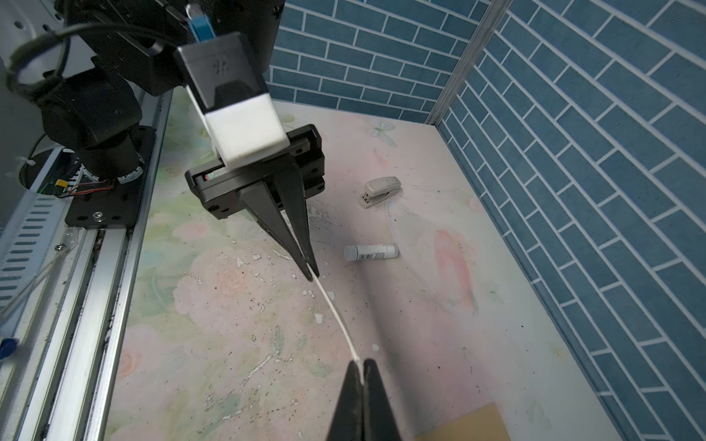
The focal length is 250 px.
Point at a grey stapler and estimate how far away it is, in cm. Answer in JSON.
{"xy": [383, 187], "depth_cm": 50.5}
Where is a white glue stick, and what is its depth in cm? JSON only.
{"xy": [383, 250], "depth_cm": 44.5}
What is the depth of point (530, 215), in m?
0.589
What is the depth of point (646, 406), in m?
0.417
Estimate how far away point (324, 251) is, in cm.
43.2
